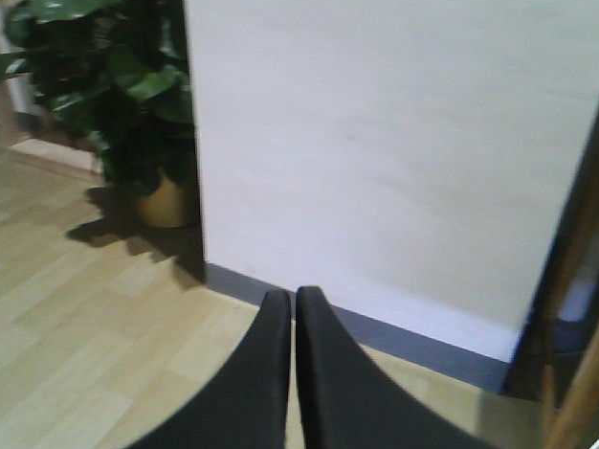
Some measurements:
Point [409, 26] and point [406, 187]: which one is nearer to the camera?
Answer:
point [409, 26]
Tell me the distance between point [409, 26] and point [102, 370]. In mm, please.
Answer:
1139
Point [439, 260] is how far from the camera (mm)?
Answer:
1162
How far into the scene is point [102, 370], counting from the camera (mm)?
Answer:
1288
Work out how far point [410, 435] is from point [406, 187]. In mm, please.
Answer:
1072
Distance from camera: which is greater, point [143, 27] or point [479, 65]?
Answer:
point [143, 27]
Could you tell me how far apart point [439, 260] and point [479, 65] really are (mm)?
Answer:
465
